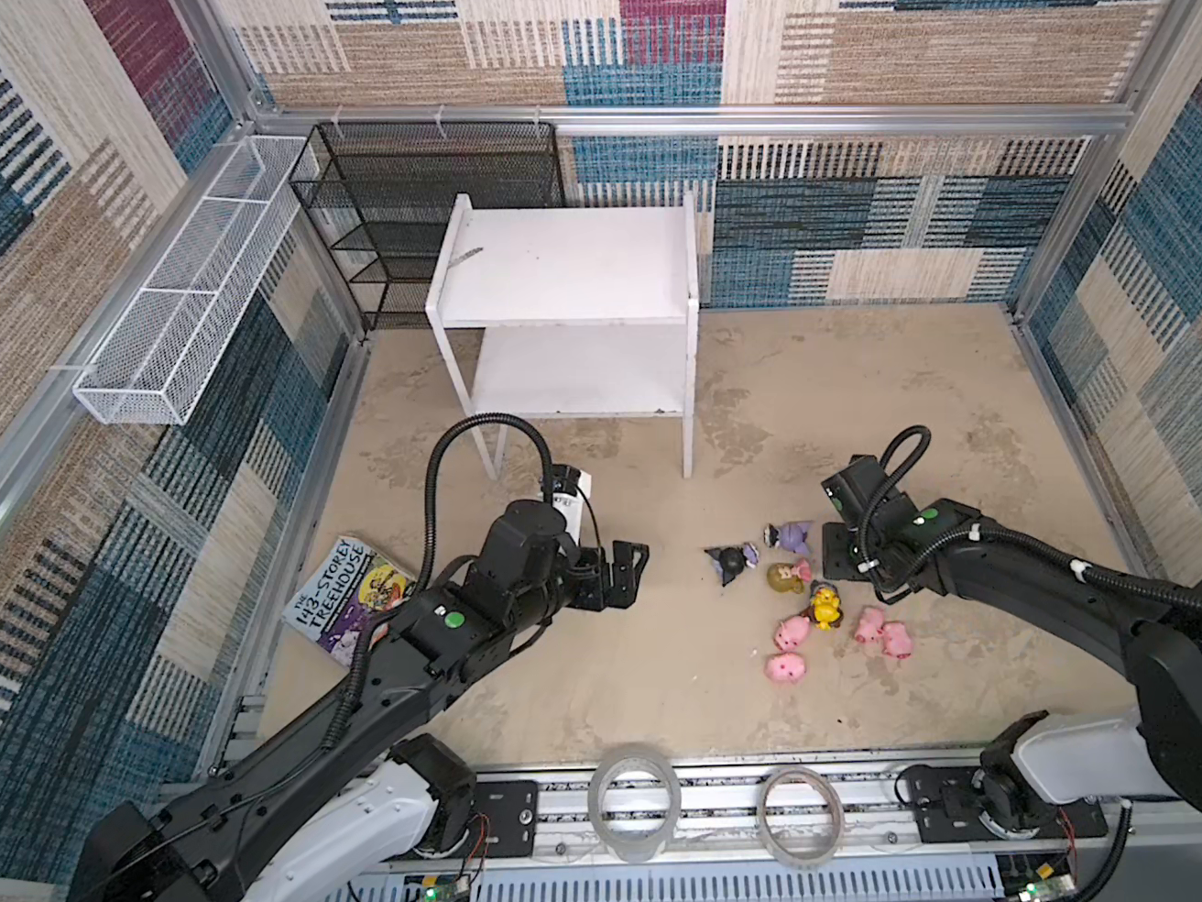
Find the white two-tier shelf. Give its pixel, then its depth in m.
(616, 317), 0.765 m
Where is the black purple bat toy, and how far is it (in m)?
(729, 560), 0.917 m
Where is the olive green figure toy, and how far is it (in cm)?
(781, 576), 89.4 cm
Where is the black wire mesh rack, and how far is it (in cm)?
(381, 205), 109.7 cm
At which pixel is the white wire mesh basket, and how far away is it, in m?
(176, 322), 0.755 m
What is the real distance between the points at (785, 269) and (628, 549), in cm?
67.0
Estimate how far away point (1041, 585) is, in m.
0.533
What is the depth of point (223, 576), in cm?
89.0
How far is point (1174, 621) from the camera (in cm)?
47.1
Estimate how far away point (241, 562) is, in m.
0.924
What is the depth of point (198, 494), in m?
0.846
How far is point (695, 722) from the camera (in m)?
0.822
